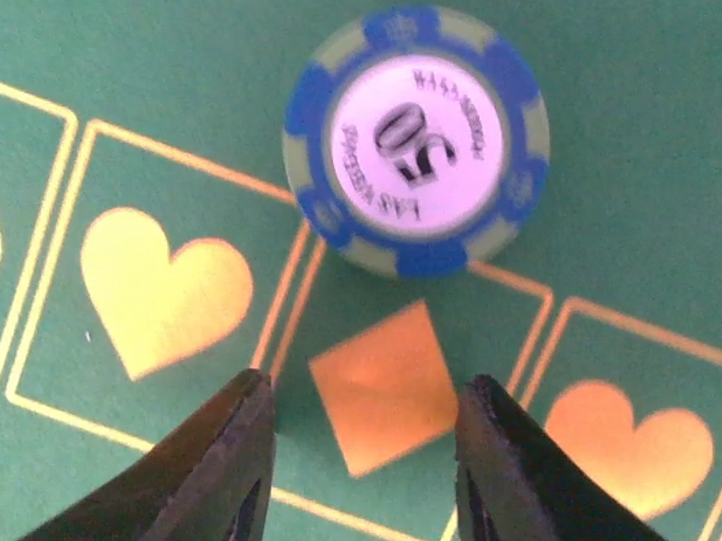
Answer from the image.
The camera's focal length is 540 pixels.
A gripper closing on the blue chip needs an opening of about 0.04 metres.
